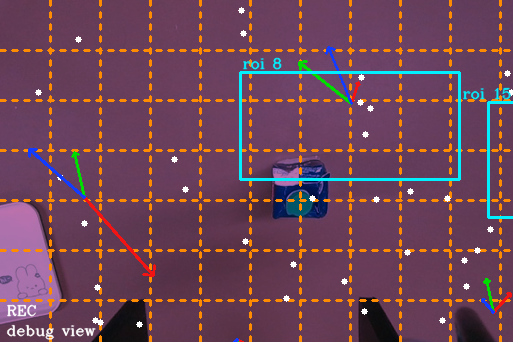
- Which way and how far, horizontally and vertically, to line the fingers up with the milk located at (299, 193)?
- right 42 mm, then up 3 mm
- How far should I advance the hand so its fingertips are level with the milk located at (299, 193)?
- roughly 282 mm
